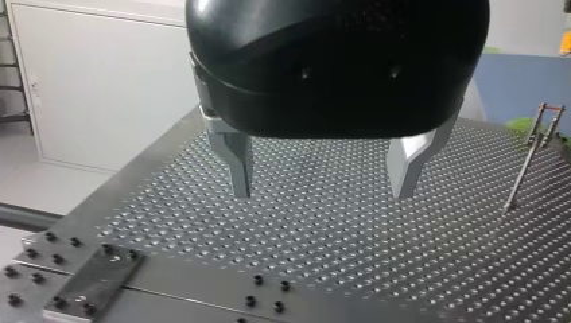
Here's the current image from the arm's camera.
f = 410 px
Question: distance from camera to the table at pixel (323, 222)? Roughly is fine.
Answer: Looks like 22 in.

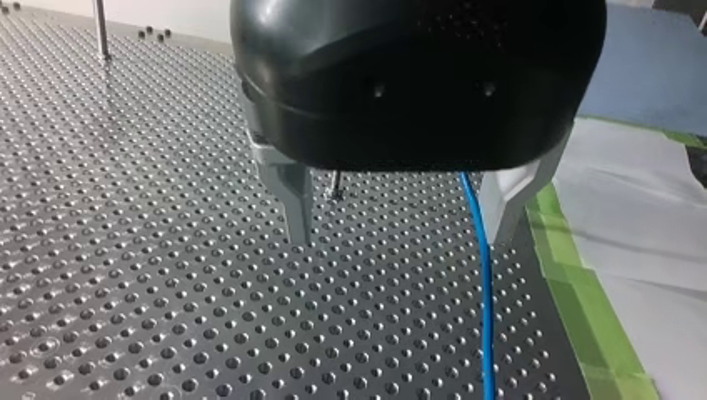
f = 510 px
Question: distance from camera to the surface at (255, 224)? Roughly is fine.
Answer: Looks like 17 in.

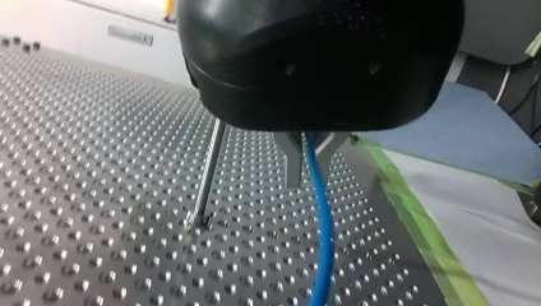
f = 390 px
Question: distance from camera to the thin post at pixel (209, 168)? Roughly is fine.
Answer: Looks like 11 in.

